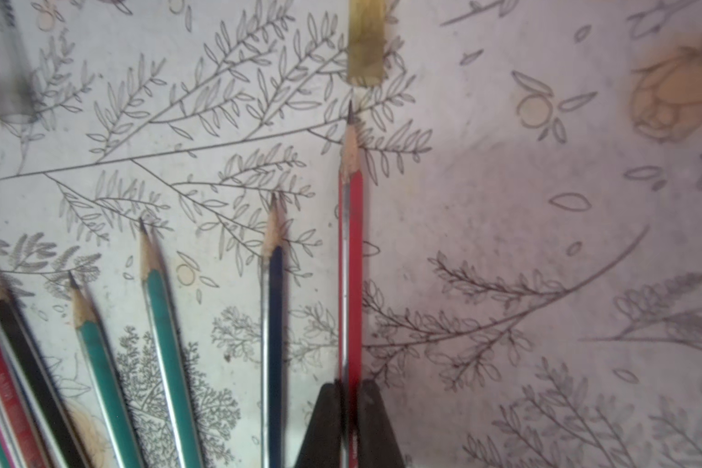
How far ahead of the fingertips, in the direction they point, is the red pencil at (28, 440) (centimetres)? 1.8 cm
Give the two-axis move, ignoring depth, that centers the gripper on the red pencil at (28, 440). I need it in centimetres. Left by 14.0 cm; down by 4.9 cm
